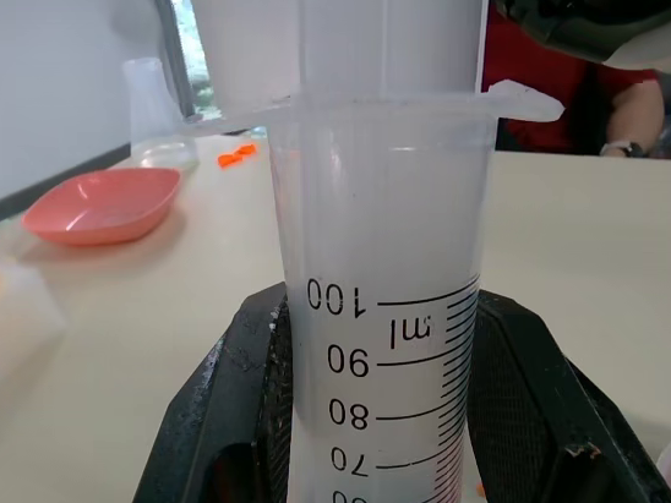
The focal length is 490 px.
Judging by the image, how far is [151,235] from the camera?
0.487 meters

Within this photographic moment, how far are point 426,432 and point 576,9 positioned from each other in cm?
10.1

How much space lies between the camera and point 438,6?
66 mm

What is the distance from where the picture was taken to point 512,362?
0.068 meters

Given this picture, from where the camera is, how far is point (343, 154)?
0.066 metres

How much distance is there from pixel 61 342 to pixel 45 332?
18 millimetres

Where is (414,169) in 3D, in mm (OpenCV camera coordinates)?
(11, -11, 66)

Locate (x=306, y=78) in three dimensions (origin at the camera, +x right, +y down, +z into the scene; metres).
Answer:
(-0.004, -0.025, 0.070)

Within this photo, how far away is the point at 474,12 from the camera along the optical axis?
7.0cm

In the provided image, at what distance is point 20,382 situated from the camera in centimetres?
31.8

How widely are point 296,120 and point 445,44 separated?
23 millimetres

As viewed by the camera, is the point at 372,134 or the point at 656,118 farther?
the point at 656,118

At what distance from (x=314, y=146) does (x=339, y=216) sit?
1.0 cm

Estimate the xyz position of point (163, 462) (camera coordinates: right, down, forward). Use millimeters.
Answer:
(-21, 26, 59)

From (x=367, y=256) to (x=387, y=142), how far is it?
0.016 m

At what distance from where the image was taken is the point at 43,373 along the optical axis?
323mm

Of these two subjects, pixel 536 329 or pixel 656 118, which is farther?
pixel 656 118

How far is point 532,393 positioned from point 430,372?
16mm

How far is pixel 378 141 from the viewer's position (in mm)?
64

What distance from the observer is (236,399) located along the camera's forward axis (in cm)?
6.2

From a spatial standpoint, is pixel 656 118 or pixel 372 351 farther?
pixel 656 118
